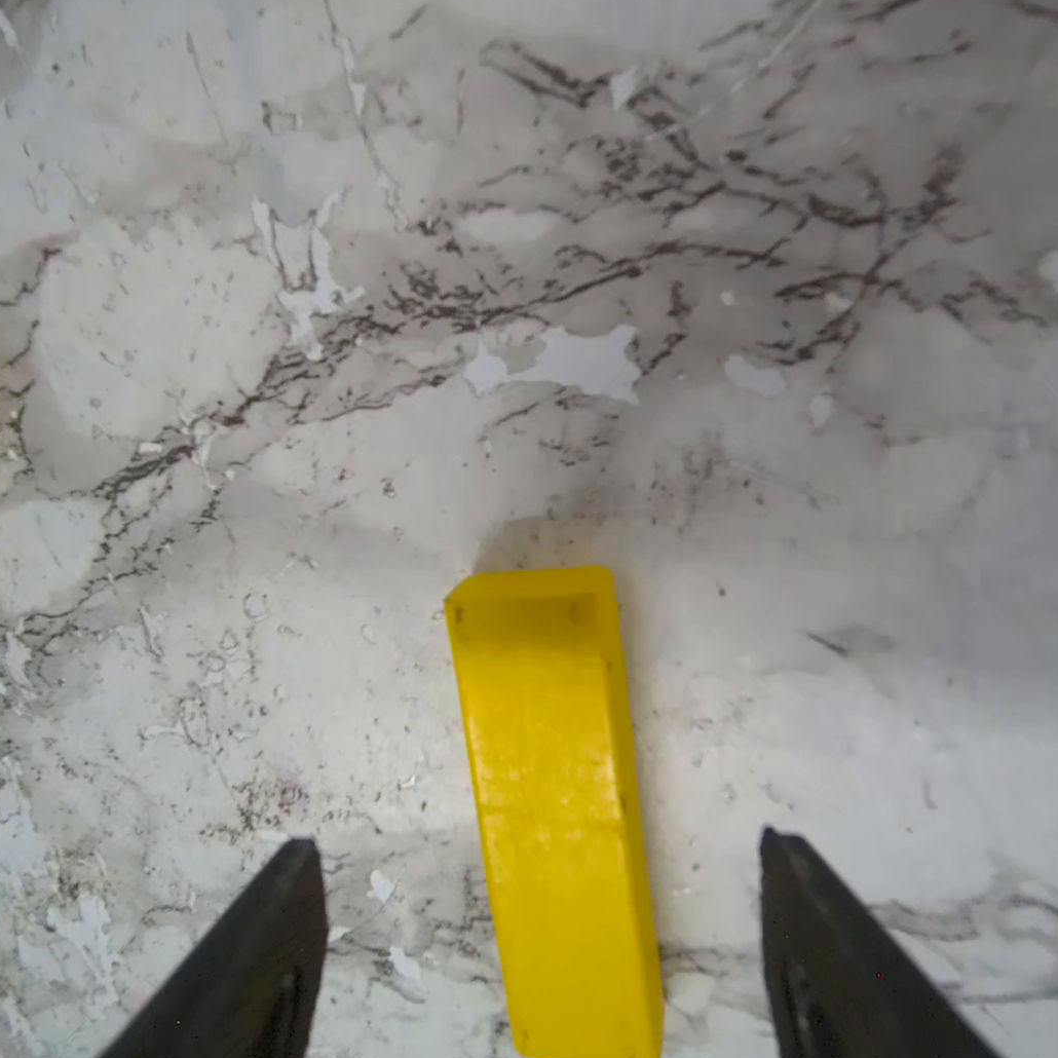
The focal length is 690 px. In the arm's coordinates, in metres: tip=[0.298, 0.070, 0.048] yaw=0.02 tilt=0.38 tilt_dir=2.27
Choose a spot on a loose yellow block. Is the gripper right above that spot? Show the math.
Loose yellow block: pixel (557, 817)
Where the gripper would land: (570, 760)
Offset right in the image: about -0.002 m
Offset up in the image: about -0.011 m
Image right, in the arm's axes = (cos(yaw), sin(yaw)) = (cos(0.02), sin(0.02)) = (1.000, 0.020)
Image up, in the arm's axes = (-sin(yaw), cos(yaw)) = (-0.020, 1.000)
Move = offset right * image right + offset up * image up = -0.002 * (1.000, 0.020) + (-0.011) * (-0.020, 1.000) = (-0.002, -0.011) m
Target = tip + move = (0.298, 0.070) + (-0.002, -0.011) = (0.296, 0.059) m
Distance to move = sqrt((-0.002)^2 + (-0.011)^2) = 0.011 m
Lined up (within 0.02 m)? 0.011 < 0.02, so yes
